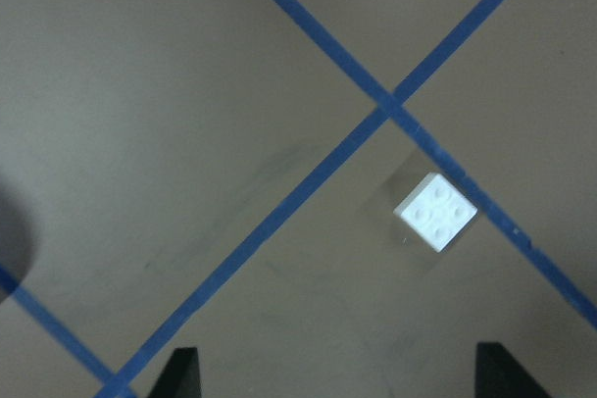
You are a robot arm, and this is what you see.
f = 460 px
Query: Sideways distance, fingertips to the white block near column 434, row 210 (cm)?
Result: It comes to 6 cm right.
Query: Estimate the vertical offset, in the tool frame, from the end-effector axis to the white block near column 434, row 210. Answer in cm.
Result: Move 4 cm up.
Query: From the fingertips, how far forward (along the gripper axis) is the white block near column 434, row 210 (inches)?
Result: Still 4 in.
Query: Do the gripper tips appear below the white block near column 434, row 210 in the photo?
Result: Yes.
